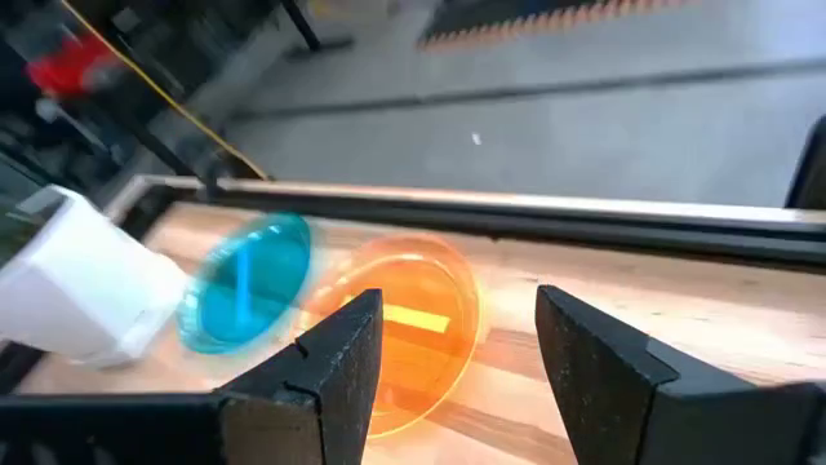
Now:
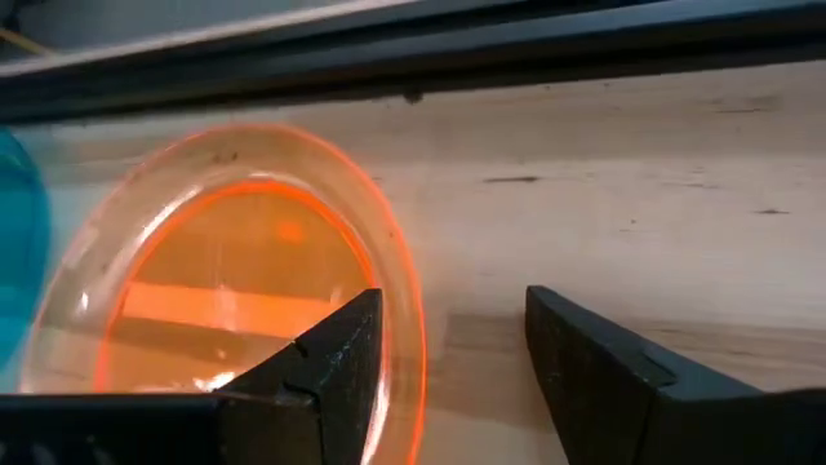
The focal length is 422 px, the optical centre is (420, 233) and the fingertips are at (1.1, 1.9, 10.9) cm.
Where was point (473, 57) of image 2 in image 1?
[520, 230]
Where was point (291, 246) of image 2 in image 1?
[426, 290]
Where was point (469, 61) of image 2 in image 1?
[519, 231]
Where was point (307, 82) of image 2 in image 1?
[451, 225]
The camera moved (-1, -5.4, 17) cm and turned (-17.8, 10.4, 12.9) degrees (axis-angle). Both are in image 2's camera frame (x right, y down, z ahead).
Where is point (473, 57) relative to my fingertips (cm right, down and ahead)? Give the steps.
Match in image 1: (520, 230)
Lens distortion: small
Corrected for the turn = (520, 230) rotated by (17.8, -10.4, -12.9) degrees = (427, 82)
Parallax in x = 427 - 473 = -46 px
Pixels from centre = 427 - 420 = 7 px
Depth = (focal length * move right - pixels from centre * move ahead) / parallax = (422 * (-1) - 7 * 17) / (-46) = (-422 - 119) / (-46) = -541 / (-46) = 11.8 cm
Right of the camera = (x - centre x) * depth / focal length = (473 - 420) * 11.8 / 422 = 1.5 cm
Down from the camera = (y - centre y) * depth / focal length = (57 - 233) * 11.8 / 422 = -4.9 cm
Offset = (right, down, depth) - fingertips = (1.5, -4.9, 11.8) - (1.1, 1.9, 10.9) = (0.4, -6.8, 0.9) cm
If I closed now, would that point be between the fingertips? no
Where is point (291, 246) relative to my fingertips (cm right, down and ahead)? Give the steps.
Match in image 1: (426, 290)
Lens distortion: small
Corrected for the turn = (426, 290) rotated by (17.8, -10.4, -12.9) degrees = (346, 164)
Parallax in y = 164 - 246 = -82 px
Pixels from centre = 164 - 233 = -69 px
Depth = (focal length * move down - pixels from centre * move ahead) / parallax = (422 * (-5.4) - (-69) * 17) / (-82) = (-2278.8 - (-1173)) / (-82) = -1105.8 / (-82) = 13.5 cm
Right of the camera = (x - centre x) * depth / focal length = (291 - 420) * 13.5 / 422 = -4.1 cm
Down from the camera = (y - centre y) * depth / focal length = (246 - 233) * 13.5 / 422 = 0.4 cm
Offset = (right, down, depth) - fingertips = (-4.1, 0.4, 13.5) - (1.1, 1.9, 10.9) = (-5.2, -1.5, 2.6) cm
If I closed now, would that point be between the fingertips? no
